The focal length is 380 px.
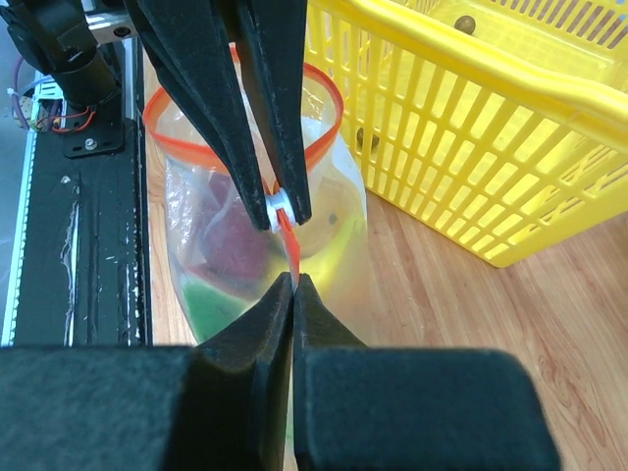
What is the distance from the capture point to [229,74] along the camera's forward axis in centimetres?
10.7

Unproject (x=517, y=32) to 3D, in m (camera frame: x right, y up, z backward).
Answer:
(0.297, 0.288, -0.543)

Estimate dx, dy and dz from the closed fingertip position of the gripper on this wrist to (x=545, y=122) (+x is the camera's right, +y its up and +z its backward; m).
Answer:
(0.139, 0.083, -0.066)

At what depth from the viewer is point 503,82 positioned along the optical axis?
0.201m

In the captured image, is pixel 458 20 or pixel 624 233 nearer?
pixel 624 233

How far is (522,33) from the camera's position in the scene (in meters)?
0.542

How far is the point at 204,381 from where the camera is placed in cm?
3.8

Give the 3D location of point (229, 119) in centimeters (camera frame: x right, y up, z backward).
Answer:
(-2.5, 3.4, -11.4)

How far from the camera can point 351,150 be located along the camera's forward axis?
14.72 inches

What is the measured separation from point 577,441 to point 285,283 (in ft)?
1.146

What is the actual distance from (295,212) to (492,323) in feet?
1.019

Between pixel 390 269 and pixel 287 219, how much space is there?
276mm

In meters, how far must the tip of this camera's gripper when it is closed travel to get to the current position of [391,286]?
0.256

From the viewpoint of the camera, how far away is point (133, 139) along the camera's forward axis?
18.55 inches

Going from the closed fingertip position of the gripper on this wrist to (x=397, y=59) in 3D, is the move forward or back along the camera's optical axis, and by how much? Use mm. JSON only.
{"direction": "forward", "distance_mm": 90}

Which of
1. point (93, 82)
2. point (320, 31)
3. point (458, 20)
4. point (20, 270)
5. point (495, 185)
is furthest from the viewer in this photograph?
point (458, 20)

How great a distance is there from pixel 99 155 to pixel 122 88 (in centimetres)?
10.7

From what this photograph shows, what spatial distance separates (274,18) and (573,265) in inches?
16.58

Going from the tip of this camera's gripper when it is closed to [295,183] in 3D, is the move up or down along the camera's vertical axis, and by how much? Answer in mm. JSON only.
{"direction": "up", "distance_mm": 37}

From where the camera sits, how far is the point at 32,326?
1.202 ft

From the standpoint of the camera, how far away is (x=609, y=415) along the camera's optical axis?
0.335 m

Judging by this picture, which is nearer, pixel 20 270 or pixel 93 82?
pixel 20 270

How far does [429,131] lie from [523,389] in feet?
0.912

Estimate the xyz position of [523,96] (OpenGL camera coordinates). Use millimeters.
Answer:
(114, 73, -202)

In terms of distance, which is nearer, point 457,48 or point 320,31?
point 457,48

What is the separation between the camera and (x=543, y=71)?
18.6cm

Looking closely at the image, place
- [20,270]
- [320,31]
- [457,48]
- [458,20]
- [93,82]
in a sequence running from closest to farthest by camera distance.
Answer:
[457,48]
[320,31]
[20,270]
[93,82]
[458,20]
